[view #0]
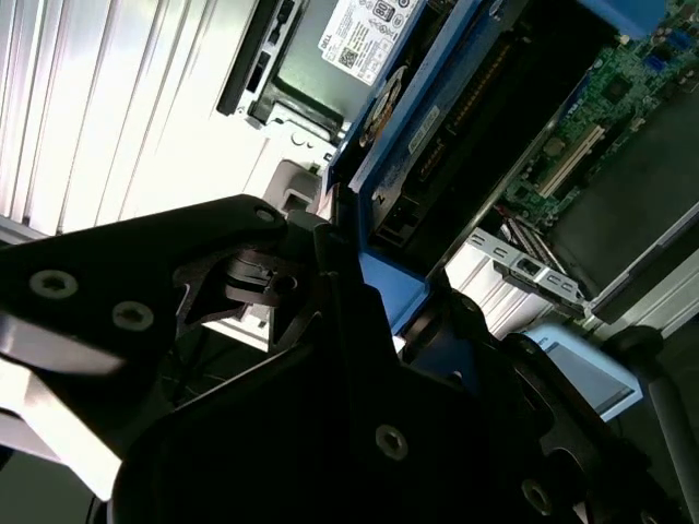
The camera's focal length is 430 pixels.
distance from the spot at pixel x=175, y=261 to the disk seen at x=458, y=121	0.084 meters
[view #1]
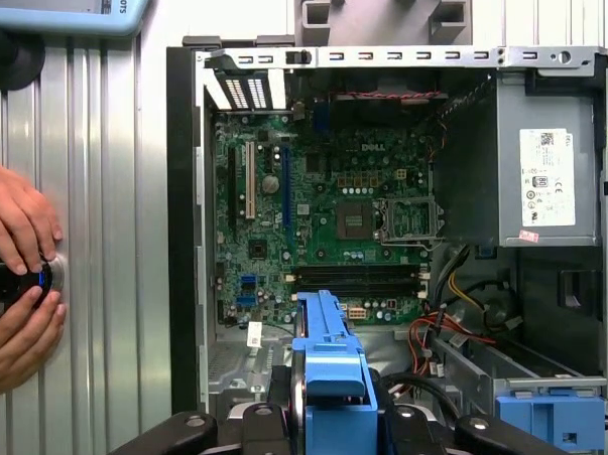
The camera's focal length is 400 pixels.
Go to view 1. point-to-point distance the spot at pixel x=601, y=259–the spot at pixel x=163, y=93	0.472 meters
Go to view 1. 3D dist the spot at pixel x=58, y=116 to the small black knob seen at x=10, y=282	0.199 meters
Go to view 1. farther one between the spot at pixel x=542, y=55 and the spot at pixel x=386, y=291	the spot at pixel x=386, y=291
